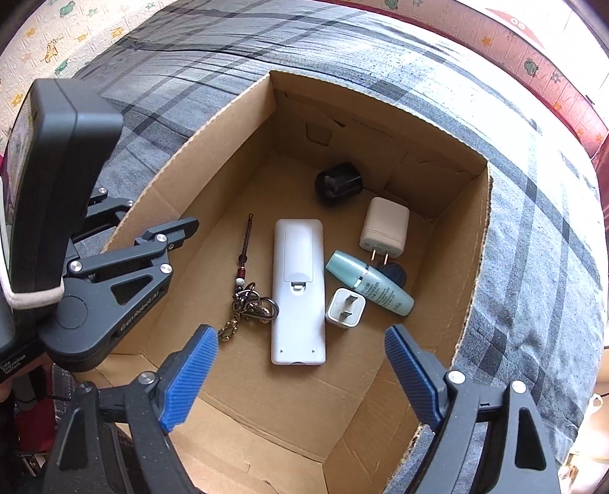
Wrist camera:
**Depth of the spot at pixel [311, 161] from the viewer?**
10.6 inches.

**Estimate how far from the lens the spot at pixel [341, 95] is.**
Approximately 7.1 inches.

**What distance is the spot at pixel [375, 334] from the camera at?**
Somewhere near 8.1 inches.

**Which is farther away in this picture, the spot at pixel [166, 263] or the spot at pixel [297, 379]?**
The spot at pixel [297, 379] is deeper.

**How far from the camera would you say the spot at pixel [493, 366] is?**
Looks like 7.2 inches.

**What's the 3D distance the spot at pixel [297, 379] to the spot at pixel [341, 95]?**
Somewhere around 9.9 inches.

